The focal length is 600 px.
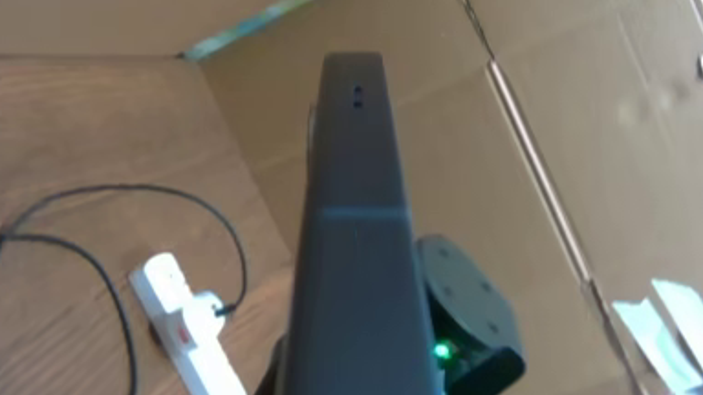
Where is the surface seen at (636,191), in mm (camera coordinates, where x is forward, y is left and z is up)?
(901, -433, 10)

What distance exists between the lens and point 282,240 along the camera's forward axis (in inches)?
40.73

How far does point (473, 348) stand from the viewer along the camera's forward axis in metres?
0.239

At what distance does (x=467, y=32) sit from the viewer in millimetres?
897

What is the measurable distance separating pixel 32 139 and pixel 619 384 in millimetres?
916

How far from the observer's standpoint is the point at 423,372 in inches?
2.74

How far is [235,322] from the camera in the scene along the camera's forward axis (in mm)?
801

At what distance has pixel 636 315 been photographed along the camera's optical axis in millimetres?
941

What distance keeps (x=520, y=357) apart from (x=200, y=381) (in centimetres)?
48.8

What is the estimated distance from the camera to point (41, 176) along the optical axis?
58.5 cm

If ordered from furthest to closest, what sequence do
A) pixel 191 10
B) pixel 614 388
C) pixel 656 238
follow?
pixel 614 388
pixel 656 238
pixel 191 10

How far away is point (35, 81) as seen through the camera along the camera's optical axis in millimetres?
628

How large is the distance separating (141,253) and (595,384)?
74.2 cm

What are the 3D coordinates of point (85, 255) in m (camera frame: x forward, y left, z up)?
(0.599, 0.266, -0.057)

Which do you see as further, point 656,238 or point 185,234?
point 656,238

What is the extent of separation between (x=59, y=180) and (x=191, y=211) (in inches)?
8.58

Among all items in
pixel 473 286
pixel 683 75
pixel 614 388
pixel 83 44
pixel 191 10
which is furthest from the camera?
pixel 614 388

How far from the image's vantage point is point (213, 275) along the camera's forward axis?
798mm

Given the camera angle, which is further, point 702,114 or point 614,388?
point 614,388

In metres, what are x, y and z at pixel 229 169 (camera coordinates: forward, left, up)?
(0.960, 0.196, 0.047)

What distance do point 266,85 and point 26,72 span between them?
41.8 centimetres

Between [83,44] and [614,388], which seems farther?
[614,388]

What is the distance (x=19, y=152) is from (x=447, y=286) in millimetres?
489
